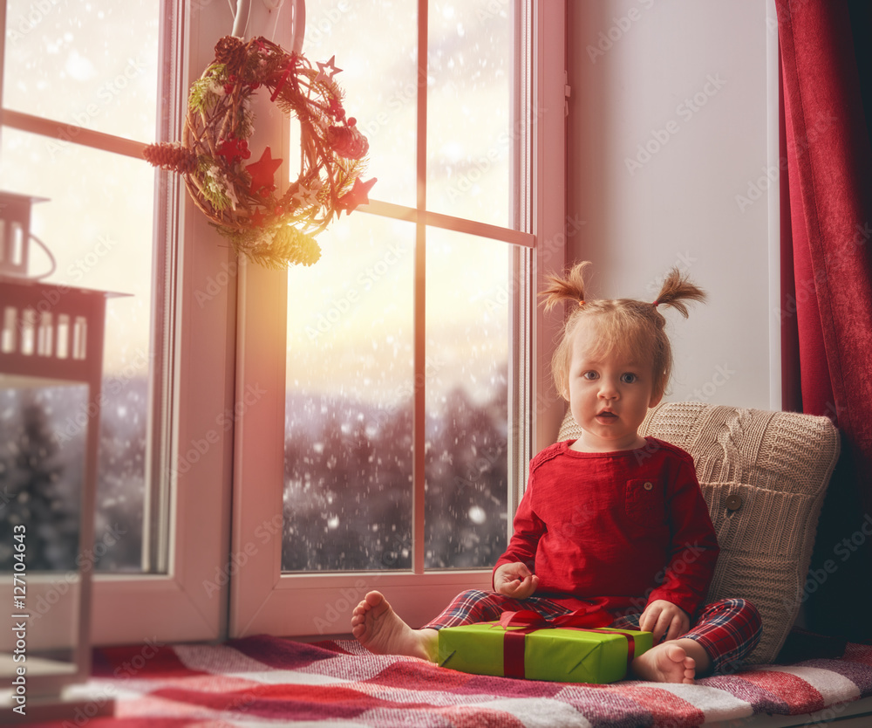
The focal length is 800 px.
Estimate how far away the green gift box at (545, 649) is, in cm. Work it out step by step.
Edges: (438, 637), (651, 646)
Actual span ~ 26.1 cm
Span in the image = sqrt((651 - 438)**2 + (646 - 637)**2) = 213 px
Depth = focal length * actual span / span in the image = 800 * 26.1 / 213 = 98.0 cm
